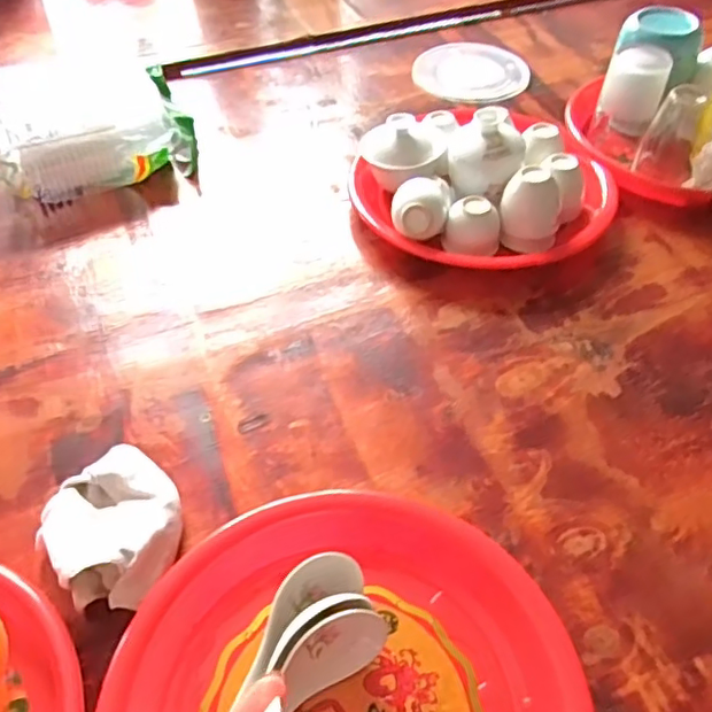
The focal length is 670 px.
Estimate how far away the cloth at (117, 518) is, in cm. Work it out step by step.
Edges: (115, 445), (114, 609)
Physical span ≈ 10.6 cm
Span in the image = √((115 - 114)² + (609 - 445)²) = 164 px
Depth = focal length × physical span / span in the image = 670 × 10.6 / 164 = 43.3 cm
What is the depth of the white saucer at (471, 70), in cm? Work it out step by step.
Edges: (411, 73), (530, 73)
Physical span ≈ 14.7 cm
Span in the image = 530 - 411 = 119 px
Depth = focal length × physical span / span in the image = 670 × 14.7 / 119 = 82.8 cm
